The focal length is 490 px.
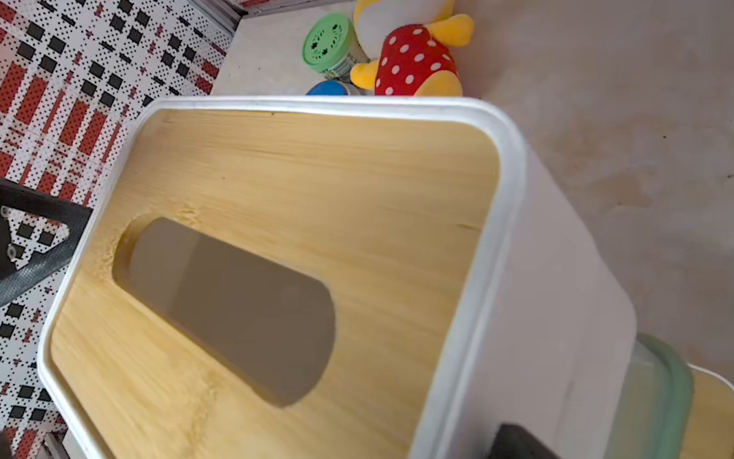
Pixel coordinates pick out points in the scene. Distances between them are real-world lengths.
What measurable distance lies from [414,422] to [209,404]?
0.058 meters

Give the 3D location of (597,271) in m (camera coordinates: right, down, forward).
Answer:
(0.055, 0.009, 0.145)

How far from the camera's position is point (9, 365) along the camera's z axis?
25.98 inches

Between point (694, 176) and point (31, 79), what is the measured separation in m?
0.747

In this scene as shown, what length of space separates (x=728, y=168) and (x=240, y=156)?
1.152 ft

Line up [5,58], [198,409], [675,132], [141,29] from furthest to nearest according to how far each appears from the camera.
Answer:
[141,29]
[5,58]
[675,132]
[198,409]

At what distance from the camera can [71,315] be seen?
7.24 inches

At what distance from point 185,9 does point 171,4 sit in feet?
0.093

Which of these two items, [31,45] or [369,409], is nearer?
[369,409]

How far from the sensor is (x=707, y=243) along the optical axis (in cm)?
37.9

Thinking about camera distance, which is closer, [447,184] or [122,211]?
[447,184]

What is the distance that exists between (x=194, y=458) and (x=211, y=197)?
0.076 metres

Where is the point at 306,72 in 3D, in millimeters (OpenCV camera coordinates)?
(-85, -200, 658)

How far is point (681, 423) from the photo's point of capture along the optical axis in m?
0.265

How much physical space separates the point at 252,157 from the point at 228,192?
1.4 cm

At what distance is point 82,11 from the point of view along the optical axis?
2.126 feet

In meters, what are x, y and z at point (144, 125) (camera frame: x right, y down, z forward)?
(-0.100, -0.044, 0.203)

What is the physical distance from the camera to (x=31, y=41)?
59.8 cm

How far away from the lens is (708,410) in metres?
0.267

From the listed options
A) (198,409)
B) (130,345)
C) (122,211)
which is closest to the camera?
(198,409)

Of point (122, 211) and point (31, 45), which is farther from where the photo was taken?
point (31, 45)

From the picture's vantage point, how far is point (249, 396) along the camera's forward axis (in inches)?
4.88

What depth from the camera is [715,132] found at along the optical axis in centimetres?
39.7
